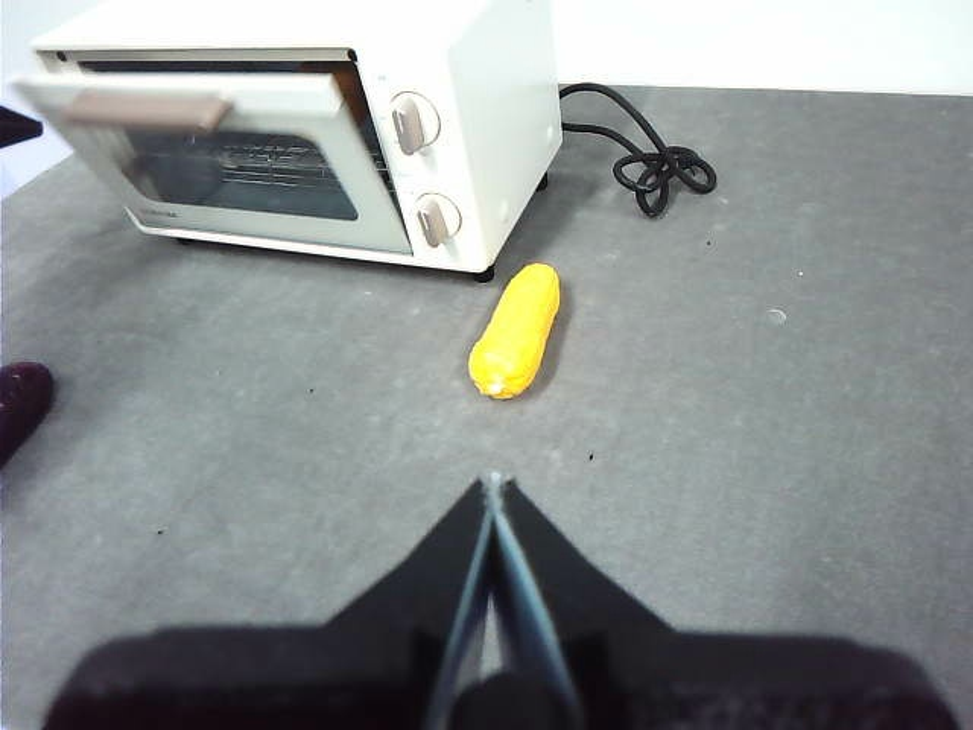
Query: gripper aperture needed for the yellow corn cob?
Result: To grasp the yellow corn cob, the gripper must open about 4.4 cm.
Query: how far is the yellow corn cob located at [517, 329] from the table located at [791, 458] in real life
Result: The direct distance between the table and the yellow corn cob works out to 18.8 cm.
